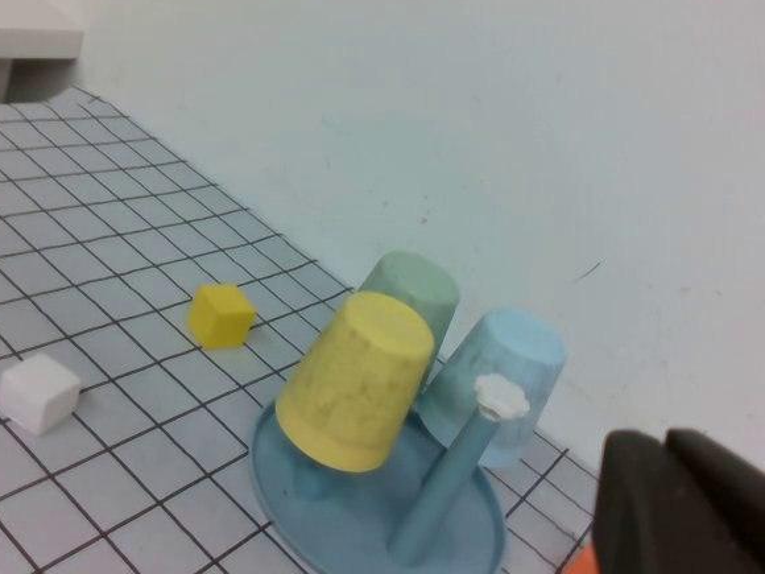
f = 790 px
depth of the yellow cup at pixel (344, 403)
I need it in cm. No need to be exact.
37 cm or so.

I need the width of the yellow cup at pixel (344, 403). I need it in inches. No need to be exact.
Somewhere near 2 in.

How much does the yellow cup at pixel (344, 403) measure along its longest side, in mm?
Around 86 mm long.

